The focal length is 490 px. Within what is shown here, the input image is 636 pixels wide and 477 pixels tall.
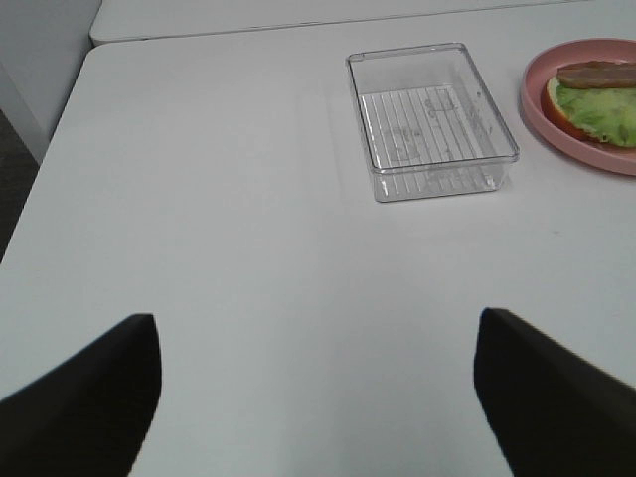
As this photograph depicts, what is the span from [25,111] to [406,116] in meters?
0.423

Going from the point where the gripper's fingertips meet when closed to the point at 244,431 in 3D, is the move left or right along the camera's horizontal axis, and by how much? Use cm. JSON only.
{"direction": "left", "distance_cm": 4.9}

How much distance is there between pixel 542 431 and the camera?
0.300 ft

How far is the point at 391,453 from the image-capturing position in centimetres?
32.8

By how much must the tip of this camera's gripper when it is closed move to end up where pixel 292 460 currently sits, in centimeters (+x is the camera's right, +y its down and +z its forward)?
(-1.6, 13.0, 20.8)

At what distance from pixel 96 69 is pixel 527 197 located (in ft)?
1.804

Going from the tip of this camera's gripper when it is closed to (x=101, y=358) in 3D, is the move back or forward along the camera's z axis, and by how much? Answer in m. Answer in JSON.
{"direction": "back", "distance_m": 0.028}

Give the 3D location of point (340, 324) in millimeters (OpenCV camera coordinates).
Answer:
(19, 86, 391)

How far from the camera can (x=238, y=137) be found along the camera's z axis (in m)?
0.548

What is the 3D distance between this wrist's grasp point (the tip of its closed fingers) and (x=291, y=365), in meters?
0.264

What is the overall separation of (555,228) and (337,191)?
0.201 meters

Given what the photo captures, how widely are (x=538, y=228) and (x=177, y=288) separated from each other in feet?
1.062

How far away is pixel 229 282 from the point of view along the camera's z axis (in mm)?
423

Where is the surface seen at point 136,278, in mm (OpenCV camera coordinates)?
(-157, 54, 431)

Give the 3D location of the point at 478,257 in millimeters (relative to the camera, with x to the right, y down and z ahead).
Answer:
(141, 36, 427)

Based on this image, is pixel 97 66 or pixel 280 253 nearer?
pixel 280 253

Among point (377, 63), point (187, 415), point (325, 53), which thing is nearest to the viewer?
point (187, 415)

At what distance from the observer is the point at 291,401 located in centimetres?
35.4

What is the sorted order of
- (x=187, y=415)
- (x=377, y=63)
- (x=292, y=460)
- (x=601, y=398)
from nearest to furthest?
(x=601, y=398) < (x=292, y=460) < (x=187, y=415) < (x=377, y=63)

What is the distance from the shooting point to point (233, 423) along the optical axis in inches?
13.63

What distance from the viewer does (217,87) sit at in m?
0.610

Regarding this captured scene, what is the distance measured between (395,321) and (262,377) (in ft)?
0.365

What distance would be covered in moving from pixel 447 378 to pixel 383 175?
182 mm

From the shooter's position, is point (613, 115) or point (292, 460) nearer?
point (292, 460)

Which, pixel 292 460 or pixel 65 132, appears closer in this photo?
pixel 292 460

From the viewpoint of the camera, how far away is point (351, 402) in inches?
13.81

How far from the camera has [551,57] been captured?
0.576 meters
